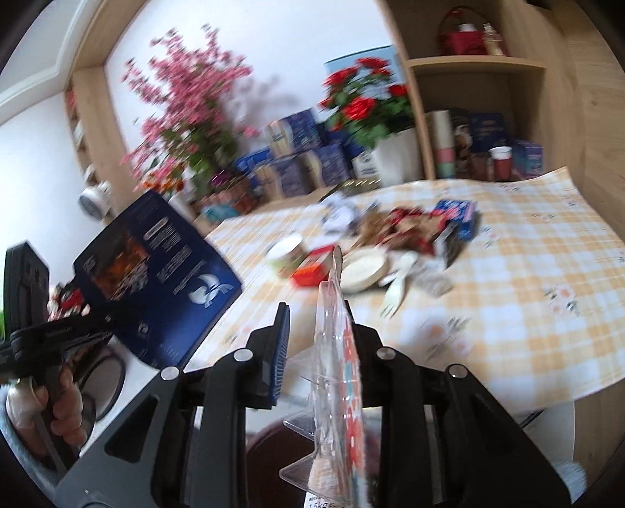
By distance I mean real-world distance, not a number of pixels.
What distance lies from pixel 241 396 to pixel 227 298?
0.174m

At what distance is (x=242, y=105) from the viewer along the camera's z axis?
40.35 inches

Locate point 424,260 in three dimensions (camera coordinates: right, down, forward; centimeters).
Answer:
(17.8, 1.6, 35.7)

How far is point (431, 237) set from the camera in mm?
333

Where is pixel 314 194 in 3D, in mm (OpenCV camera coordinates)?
(6, -225, 938)

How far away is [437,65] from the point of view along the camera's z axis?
16.13 inches

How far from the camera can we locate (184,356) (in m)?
0.188

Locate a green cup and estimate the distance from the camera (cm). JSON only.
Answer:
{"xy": [287, 254], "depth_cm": 40.9}

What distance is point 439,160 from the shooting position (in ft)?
1.867

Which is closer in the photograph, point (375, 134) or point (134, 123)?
point (375, 134)

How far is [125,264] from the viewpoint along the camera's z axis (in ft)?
0.580

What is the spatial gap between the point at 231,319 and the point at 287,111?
959mm

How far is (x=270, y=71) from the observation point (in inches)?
34.22

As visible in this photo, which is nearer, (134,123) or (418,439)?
(418,439)

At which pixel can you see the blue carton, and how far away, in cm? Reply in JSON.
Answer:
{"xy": [156, 281], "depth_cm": 19.3}

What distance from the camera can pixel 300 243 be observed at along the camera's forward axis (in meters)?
0.425

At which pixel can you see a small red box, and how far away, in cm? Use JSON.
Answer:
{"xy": [313, 270], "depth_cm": 37.1}

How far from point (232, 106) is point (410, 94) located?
0.926 m

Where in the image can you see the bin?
[274,449]

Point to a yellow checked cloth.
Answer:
(527,274)

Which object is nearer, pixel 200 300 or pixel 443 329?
pixel 200 300

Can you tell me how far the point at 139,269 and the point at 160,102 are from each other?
1.110 metres

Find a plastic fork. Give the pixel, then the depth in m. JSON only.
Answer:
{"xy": [399, 285], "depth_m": 0.311}
